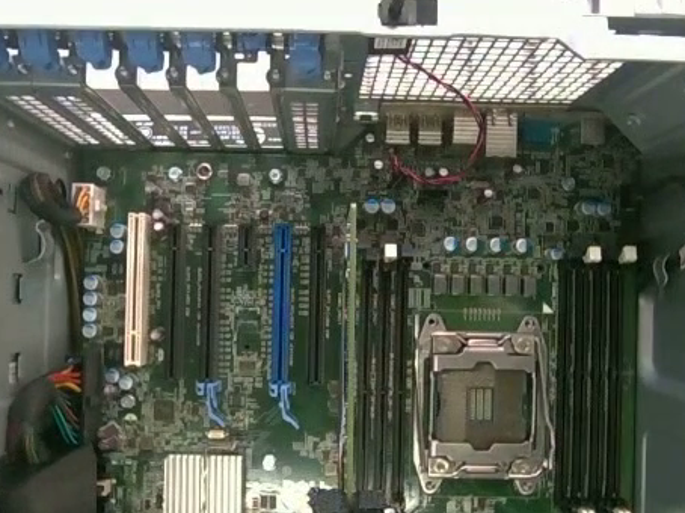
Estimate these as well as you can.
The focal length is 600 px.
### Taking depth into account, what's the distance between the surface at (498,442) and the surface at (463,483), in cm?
It's about 3.1 cm.

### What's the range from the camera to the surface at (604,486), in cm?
Somewhere near 34.0 cm.

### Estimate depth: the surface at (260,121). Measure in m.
It's roughly 0.285 m from the lens.

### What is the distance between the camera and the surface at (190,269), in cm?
I'd say 33.9 cm.

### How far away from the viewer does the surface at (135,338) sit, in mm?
The surface at (135,338) sits about 324 mm away.

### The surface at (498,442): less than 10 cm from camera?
No

